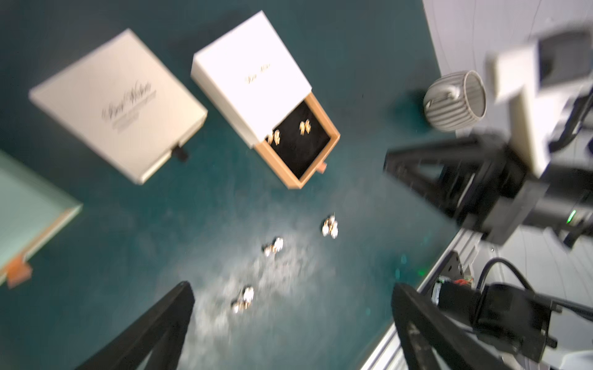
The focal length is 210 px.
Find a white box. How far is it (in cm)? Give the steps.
Location: (116, 98)
Edge pixels: (82, 140), (162, 64)
Size in the image = √((162 - 82)² + (140 - 64)²) = 110 px
Actual size ≈ 7.8 cm
Depth = focal length × actual size / size in the image = 210 × 7.8 / 110 = 14.9 cm
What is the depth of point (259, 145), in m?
0.23
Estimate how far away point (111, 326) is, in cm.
17.4
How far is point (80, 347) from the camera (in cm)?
16.5
